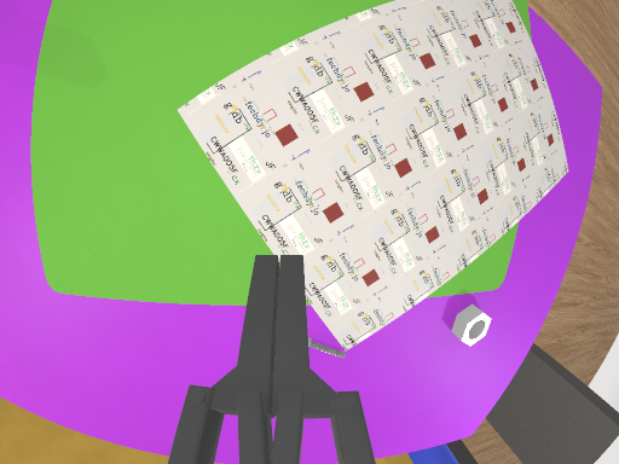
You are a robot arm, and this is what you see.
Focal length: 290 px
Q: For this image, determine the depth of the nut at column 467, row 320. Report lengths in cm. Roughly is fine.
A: 22 cm
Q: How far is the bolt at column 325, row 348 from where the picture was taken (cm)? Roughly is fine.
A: 21 cm
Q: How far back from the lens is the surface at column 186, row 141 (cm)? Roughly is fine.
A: 16 cm
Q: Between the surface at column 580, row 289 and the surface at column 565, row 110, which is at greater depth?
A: The surface at column 580, row 289
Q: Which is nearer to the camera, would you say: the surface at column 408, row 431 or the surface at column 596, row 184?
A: The surface at column 408, row 431
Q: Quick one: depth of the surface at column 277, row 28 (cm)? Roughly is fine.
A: 15 cm
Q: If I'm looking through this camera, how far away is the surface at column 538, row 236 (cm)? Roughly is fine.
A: 23 cm
